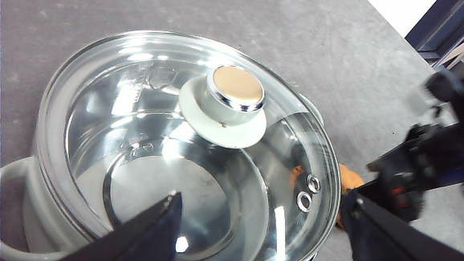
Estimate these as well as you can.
Operator: Measure the sideways offset of the lid at (150,114) from the jaws. Answer in a sentence.
Robot: It comes to 11.1 centimeters to the left.
Operator: The pot side handle at (14,170) is on the left or the right of the end effector? Tell me briefly.
Robot: Left.
Operator: if the hand moves 10 centimeters straight ahead, does it still fall short of the lid at (150,114)
Robot: Yes
Operator: With 20 centimeters more along my pointing direction, would I still be short of the pot side handle at (14,170)?
Robot: No
